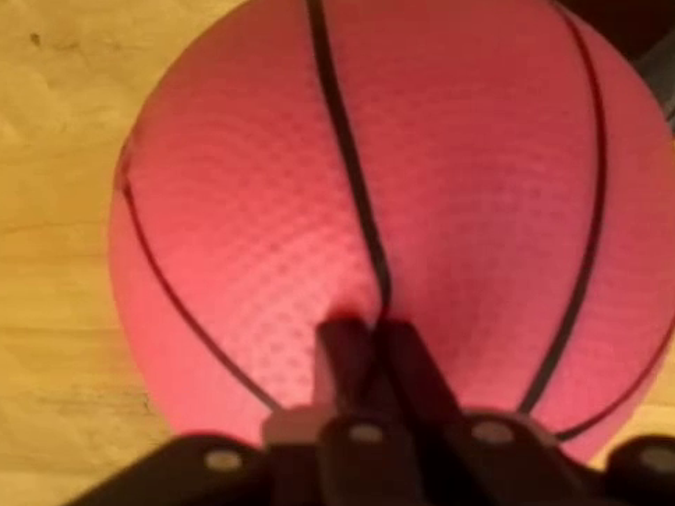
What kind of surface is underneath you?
Light, yellowish wood
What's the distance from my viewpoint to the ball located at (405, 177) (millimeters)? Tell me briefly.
It's roughly 167 millimetres from the lens.
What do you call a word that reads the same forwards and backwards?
A palindrome
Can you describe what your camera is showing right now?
A pinkish-red ball with a dimpled texture and dark curved lines, like a basketball, fills most of the view. It sits on a light wooden surface, and my dark gripper reaches in from the bottom edge, right in front of it. There's a dark area in the top right corner.
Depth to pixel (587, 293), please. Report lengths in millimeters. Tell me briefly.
I'd say 176 millimetres.
